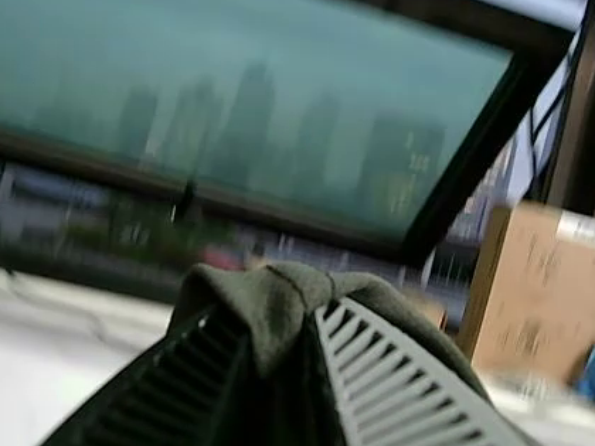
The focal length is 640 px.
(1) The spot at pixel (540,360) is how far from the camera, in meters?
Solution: 0.578m.
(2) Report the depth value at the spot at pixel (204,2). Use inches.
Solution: 29.9in.
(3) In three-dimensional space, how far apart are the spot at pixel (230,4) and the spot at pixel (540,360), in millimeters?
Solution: 518mm.
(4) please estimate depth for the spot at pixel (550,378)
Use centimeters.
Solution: 58.2cm.
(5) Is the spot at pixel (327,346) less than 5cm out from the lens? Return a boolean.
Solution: False
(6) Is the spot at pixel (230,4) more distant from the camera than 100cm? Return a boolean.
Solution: False
